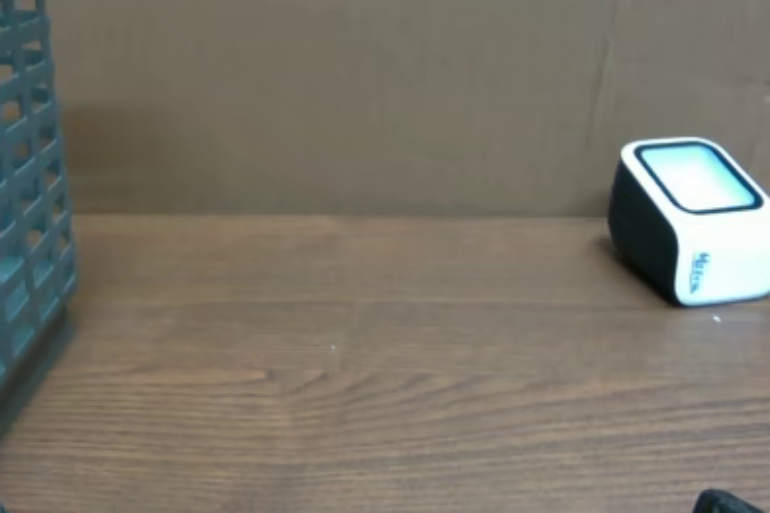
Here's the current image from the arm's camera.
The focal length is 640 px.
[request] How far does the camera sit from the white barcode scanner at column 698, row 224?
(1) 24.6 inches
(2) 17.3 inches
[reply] 2
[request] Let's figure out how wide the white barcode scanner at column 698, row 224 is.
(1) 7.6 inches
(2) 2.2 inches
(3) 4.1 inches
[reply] 3
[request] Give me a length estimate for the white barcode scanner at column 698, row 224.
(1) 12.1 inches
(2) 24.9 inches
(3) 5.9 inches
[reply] 3
